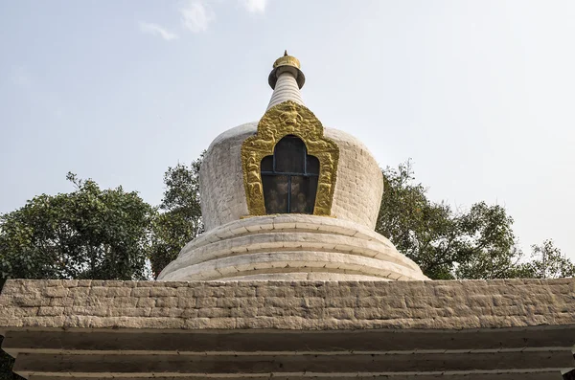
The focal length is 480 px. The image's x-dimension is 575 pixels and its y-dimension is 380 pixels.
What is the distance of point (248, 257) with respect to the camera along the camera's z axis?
5570 millimetres

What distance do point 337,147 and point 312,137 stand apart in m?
0.42

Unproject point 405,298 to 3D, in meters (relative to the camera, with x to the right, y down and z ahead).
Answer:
(0.99, 0.90, 3.98)

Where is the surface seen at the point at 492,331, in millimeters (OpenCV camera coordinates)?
(1711, 1186, 3980)

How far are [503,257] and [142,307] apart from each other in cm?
1511

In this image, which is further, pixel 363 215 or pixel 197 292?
pixel 363 215

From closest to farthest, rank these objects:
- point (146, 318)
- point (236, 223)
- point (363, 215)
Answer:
point (146, 318)
point (236, 223)
point (363, 215)

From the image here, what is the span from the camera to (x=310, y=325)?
3801 mm

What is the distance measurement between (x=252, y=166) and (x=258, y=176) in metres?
0.19

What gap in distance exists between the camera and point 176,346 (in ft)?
12.5

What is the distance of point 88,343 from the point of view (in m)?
3.85

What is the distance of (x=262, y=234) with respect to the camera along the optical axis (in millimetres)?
6012

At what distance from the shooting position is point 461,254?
54.0ft

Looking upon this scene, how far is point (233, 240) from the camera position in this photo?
19.6ft

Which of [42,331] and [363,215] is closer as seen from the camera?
[42,331]

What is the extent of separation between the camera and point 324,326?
3.80 metres

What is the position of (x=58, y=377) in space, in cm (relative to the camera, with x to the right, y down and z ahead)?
(-187, 154, 390)

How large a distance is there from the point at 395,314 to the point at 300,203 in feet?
11.1

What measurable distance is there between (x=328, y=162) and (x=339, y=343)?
3.78 m

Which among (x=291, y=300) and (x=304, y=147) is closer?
(x=291, y=300)

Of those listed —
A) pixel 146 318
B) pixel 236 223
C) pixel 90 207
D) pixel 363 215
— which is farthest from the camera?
pixel 90 207

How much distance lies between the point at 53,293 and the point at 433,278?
51.5 feet

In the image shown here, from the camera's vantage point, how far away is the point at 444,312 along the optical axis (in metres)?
3.93
